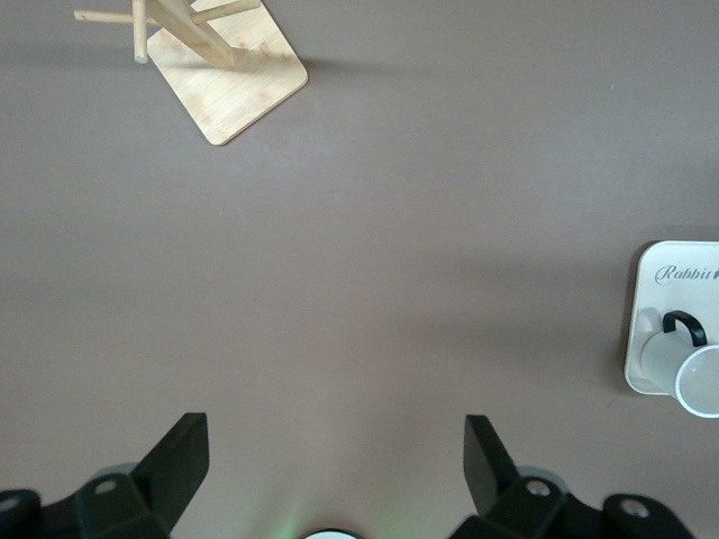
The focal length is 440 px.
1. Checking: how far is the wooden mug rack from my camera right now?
It's about 559mm away.
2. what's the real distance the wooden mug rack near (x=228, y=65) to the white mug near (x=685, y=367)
That's roughly 691mm.
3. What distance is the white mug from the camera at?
I'd say 534mm.
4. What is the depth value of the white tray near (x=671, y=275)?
Depth: 595mm.
